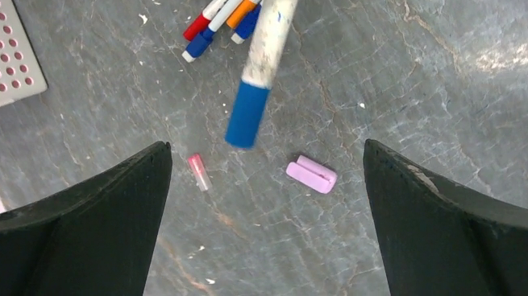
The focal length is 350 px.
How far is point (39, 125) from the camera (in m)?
0.438
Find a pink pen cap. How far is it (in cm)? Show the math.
Pixel: (195, 161)
Edges: (192, 156), (207, 190)
Apparent span = sqrt((207 - 192)^2 + (190 - 156)^2) = 37 px
True span ≈ 4.2 cm
Distance = focal length * true span / apparent span = 350 * 4.2 / 37 = 39.7 cm
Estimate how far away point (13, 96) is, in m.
0.371
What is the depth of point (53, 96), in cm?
41.5
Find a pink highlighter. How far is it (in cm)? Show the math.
Pixel: (306, 170)
Edges: (289, 163), (333, 185)
Apparent span = sqrt((333 - 289)^2 + (185 - 163)^2) = 49 px
True span ≈ 4.4 cm
Distance = focal length * true span / apparent span = 350 * 4.4 / 49 = 31.4 cm
